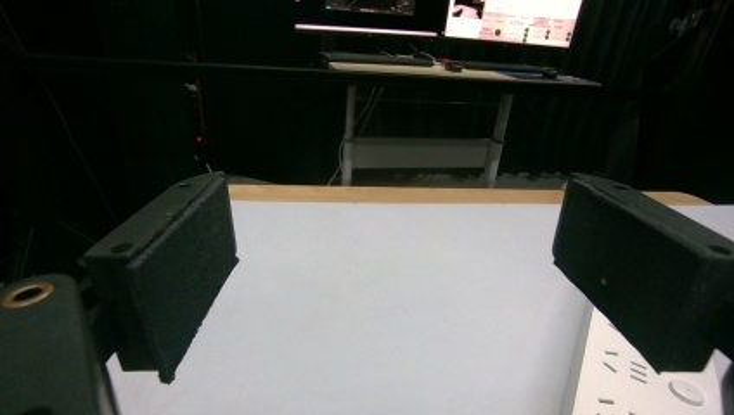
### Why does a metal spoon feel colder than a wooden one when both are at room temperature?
Metal conducts heat away from your hand faster than wood does.

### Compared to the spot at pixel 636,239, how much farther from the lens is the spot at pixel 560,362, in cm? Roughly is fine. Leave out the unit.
19

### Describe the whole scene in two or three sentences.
A pair of dark gripper fingers frames a mostly empty white work surface with a wood-coloured edge, and a white object with raised markings lies at the lower right. Behind it, a desk holds a keyboard and glowing screens. The rest of the room is very dark.

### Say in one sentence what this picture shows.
Two dark gripper jaws are held open above a pale tabletop, with a desk and lit screens in the dark background.

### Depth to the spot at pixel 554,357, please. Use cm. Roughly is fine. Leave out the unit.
27

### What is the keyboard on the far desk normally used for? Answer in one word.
Typing

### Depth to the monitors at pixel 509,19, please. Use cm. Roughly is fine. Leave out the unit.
165

